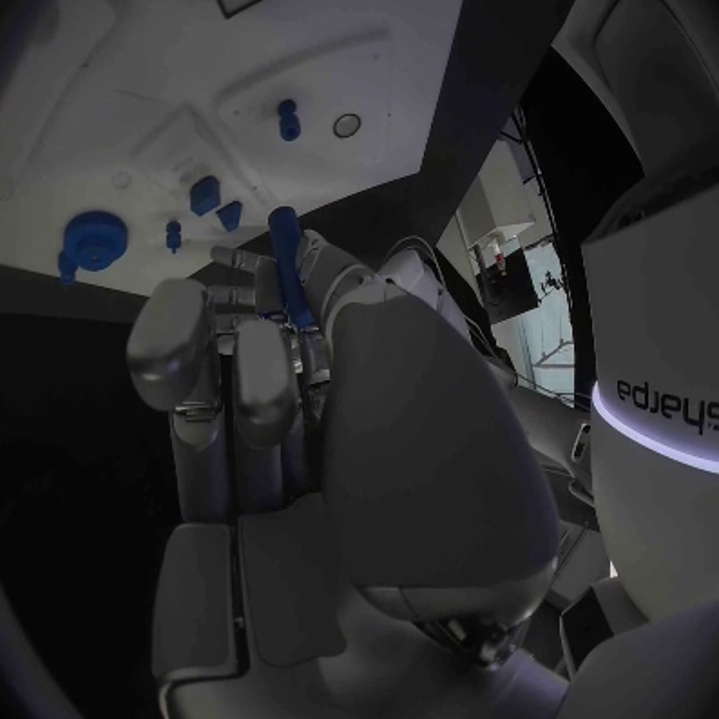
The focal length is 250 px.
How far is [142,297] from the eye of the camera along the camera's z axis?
0.252m

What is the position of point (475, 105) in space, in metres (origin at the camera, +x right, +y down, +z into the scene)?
(0.108, -0.186, 0.161)

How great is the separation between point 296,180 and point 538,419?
49.4 cm

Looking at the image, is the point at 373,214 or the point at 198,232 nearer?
the point at 198,232

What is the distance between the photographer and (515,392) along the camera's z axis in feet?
1.443

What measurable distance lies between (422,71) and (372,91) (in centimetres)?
4.1

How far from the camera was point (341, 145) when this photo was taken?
170 mm

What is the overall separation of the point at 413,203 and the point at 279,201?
0.659 ft

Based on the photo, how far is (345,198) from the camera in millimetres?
256

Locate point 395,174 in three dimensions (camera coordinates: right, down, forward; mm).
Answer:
(41, -167, 243)

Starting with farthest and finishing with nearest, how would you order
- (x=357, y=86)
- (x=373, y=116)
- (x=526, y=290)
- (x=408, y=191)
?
1. (x=526, y=290)
2. (x=408, y=191)
3. (x=373, y=116)
4. (x=357, y=86)

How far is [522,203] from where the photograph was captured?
131.9cm

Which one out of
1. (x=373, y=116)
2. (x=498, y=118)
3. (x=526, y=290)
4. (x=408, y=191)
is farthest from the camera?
(x=526, y=290)

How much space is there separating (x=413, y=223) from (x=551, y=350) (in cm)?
379.1

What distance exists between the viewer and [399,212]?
336 mm

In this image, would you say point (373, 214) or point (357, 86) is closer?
point (357, 86)

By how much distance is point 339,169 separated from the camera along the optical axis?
0.200 m

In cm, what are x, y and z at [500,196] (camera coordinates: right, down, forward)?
(90.2, -82.0, 125.9)

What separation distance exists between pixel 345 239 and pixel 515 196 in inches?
62.85

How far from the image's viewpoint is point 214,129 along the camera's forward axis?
11.4 cm

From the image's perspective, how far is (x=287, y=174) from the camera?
0.182 m

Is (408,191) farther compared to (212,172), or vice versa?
(408,191)

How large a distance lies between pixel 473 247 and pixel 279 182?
1.642 metres
